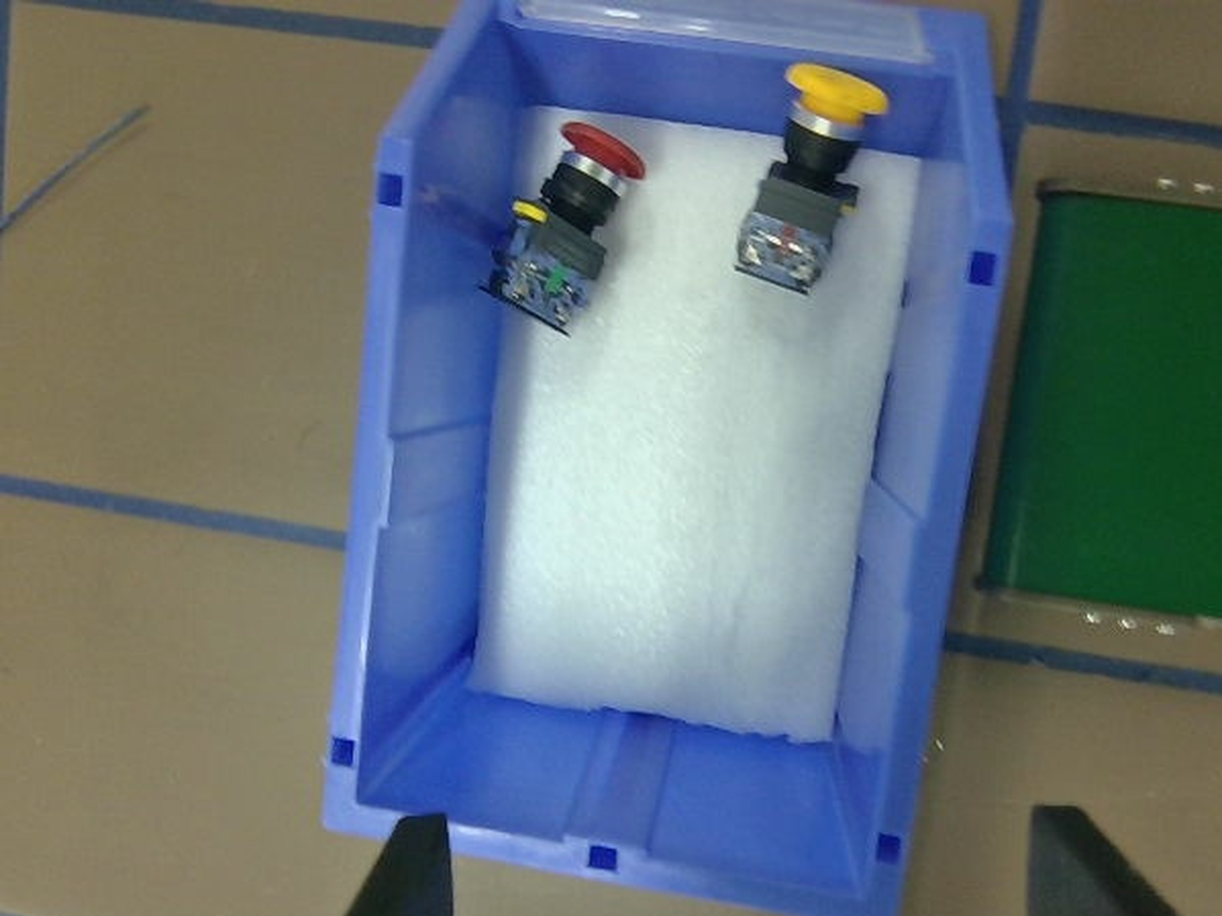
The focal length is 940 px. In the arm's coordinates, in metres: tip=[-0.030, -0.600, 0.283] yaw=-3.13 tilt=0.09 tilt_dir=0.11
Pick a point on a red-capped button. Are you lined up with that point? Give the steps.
Red-capped button: at (596, 143)
Going straight down, the gripper lands at: (738, 555)
Error right in the picture ≈ -0.055 m
Error up in the picture ≈ 0.171 m
Picture right, in the arm's axes = (cos(yaw), sin(yaw)) = (cos(-3.13), sin(-3.13)) = (-1.000, -0.012)
Picture up, in the arm's axes = (-sin(yaw), cos(yaw)) = (0.012, -1.000)
Move = error right * picture right + error up * picture up = -0.055 * (-1.000, -0.012) + 0.171 * (0.012, -1.000) = (0.057, -0.170) m
Target = tip + move = (-0.030, -0.600) + (0.057, -0.170) = (0.027, -0.770) m
Length of the move = sqrt(0.057^2 + (-0.170)^2) = 0.179 m
Lined up (within 0.02 m)? 0.179 >= 0.02, so no
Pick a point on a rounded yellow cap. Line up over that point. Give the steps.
Rounded yellow cap: at (837, 96)
Going straight down, the gripper lands at: (738, 555)
Error right in the picture ≈ 0.037 m
Error up in the picture ≈ 0.181 m
Picture right, in the arm's axes = (cos(yaw), sin(yaw)) = (cos(-3.13), sin(-3.13)) = (-1.000, -0.012)
Picture up, in the arm's axes = (-sin(yaw), cos(yaw)) = (0.012, -1.000)
Move = error right * picture right + error up * picture up = 0.037 * (-1.000, -0.012) + 0.181 * (0.012, -1.000) = (-0.035, -0.181) m
Target = tip + move = (-0.030, -0.600) + (-0.035, -0.181) = (-0.065, -0.781) m
Length of the move = sqrt((-0.035)^2 + (-0.181)^2) = 0.184 m
Lined up already (within 0.02 m)? 0.184 >= 0.02, so no
